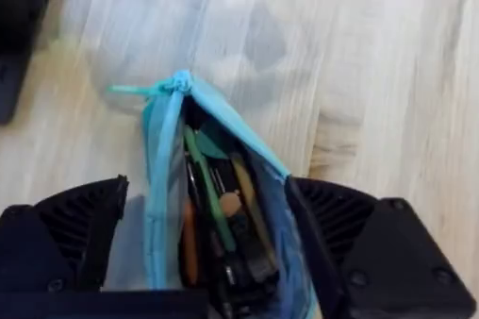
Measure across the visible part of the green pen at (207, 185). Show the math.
Real size: about 11.7 cm
Opposite edges: (186, 125), (232, 251)
Size in the image = sqrt((232 - 186)^2 + (251 - 125)^2) = 134 px
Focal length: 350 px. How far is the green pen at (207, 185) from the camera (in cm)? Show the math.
Distance = focal length * real size / size in the image = 350 * 11.7 / 134 = 30.6 cm
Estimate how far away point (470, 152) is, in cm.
36.7
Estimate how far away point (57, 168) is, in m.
0.324
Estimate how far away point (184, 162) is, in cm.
28.9
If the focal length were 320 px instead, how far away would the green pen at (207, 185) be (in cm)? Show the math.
Distance = focal length * real size / size in the image = 320 * 11.7 / 134 = 27.9 cm
